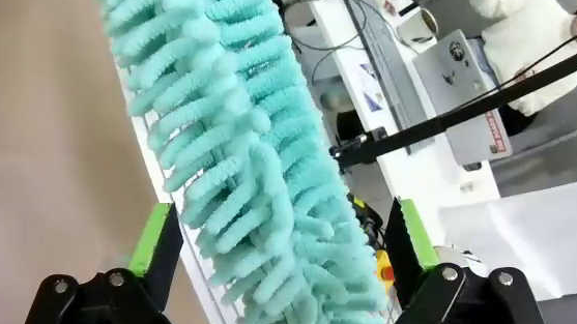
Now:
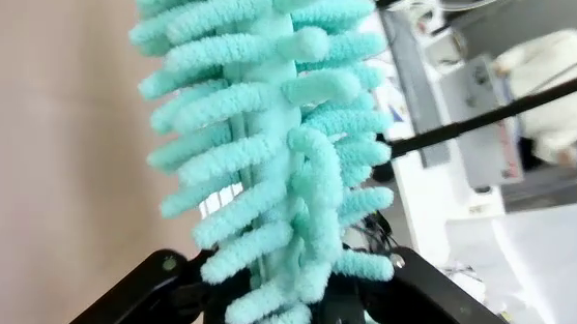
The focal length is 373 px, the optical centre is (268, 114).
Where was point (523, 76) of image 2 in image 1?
[499, 43]
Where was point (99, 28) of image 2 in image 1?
[45, 58]
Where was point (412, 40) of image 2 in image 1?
[382, 22]
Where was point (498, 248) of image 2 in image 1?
[496, 231]
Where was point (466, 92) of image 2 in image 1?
[444, 70]
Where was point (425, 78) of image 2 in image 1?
[400, 60]
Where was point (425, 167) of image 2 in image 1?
[409, 153]
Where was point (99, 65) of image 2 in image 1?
[49, 99]
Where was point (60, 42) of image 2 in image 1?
[5, 80]
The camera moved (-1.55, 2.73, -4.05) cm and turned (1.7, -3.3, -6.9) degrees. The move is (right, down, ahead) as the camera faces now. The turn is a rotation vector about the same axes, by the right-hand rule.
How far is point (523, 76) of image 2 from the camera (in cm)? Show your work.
Match in image 1: (499, 43)
Lens distortion: too large to triangulate
Depth by eye ≈ 143.3 cm
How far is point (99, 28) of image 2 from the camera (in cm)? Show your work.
Match in image 1: (45, 58)
Lens distortion: too large to triangulate
Depth by eye ≈ 46.3 cm
